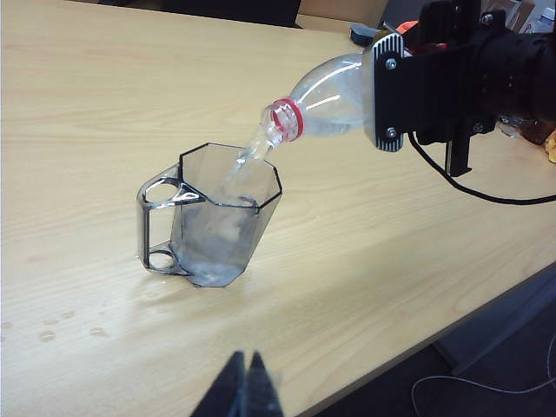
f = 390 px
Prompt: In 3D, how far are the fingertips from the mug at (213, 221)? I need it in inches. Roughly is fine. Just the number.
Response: 8

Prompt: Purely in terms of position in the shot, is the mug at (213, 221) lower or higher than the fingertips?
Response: higher

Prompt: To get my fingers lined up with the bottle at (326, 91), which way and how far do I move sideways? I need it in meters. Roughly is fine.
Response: right 0.04

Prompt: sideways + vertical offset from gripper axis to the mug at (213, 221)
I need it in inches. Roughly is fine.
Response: left 2, down 3

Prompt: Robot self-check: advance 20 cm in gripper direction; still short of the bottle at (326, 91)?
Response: yes

